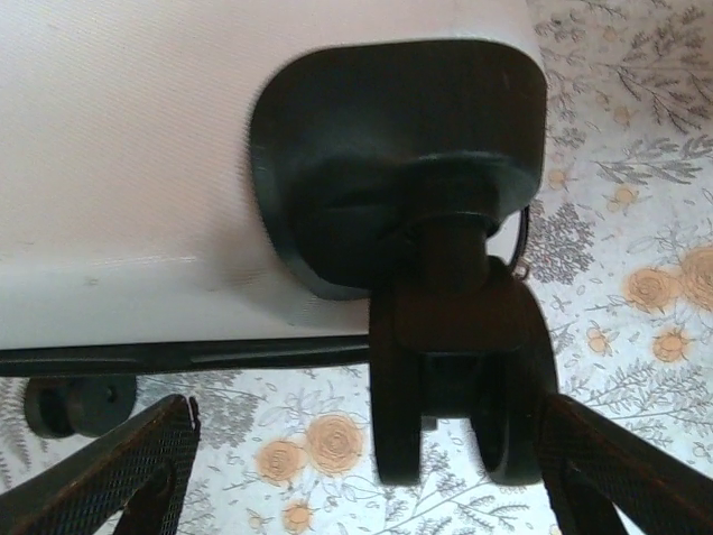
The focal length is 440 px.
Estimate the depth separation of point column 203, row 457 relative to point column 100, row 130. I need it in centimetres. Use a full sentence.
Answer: The offset in depth of point column 203, row 457 relative to point column 100, row 130 is 20.1cm.
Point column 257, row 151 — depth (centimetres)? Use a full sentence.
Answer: Relative to the camera, point column 257, row 151 sits at a depth of 10.3cm.
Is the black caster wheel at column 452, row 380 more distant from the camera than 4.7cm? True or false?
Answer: True.
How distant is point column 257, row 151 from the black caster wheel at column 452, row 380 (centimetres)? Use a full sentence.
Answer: The segment joining the black caster wheel at column 452, row 380 and point column 257, row 151 has a length of 7.3cm.
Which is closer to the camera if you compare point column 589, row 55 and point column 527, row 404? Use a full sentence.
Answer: In the comparison between point column 589, row 55 and point column 527, row 404, the closer to the camera is point column 527, row 404.
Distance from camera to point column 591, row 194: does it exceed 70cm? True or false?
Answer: False.
